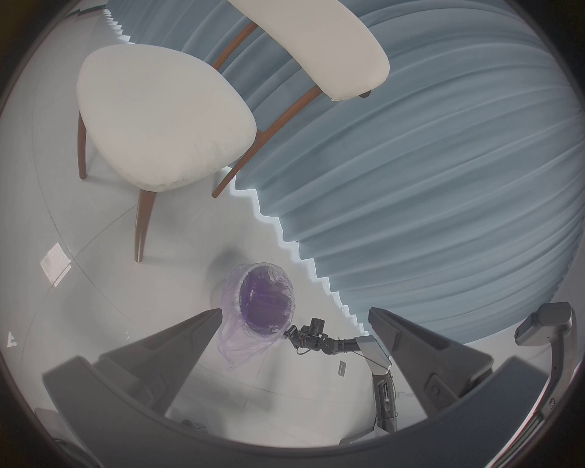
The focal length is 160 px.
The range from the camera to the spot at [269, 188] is 75.5cm.
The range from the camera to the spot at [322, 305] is 101.1cm.
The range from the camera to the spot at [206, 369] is 39.7cm.
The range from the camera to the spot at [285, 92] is 44.0cm.
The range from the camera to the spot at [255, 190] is 86.0cm.
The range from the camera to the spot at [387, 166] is 55.9cm.
